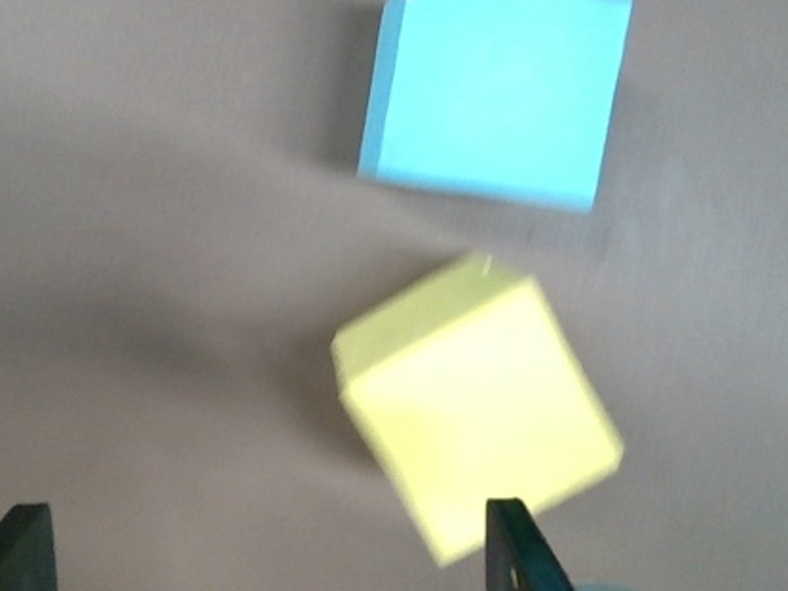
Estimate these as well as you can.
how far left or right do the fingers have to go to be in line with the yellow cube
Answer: right: 54 mm
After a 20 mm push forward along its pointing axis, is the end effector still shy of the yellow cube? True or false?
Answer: true
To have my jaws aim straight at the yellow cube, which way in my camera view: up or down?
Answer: up
